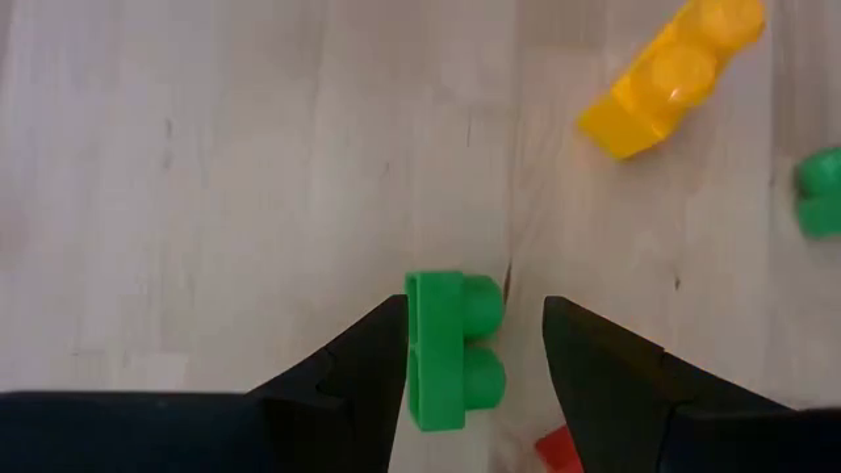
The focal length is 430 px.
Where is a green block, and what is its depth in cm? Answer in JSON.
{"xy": [456, 308], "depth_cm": 16.7}
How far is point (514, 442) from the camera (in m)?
0.200
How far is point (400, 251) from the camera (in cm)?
20.1
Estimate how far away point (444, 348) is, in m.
0.166
